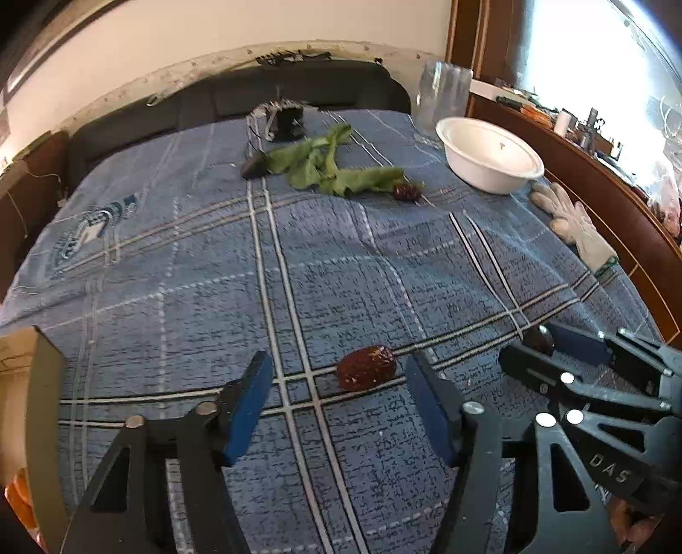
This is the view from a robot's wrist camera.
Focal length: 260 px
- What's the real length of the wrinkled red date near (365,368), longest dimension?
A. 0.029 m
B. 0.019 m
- A. 0.029 m
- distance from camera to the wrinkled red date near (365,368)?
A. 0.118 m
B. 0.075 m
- A. 0.118 m
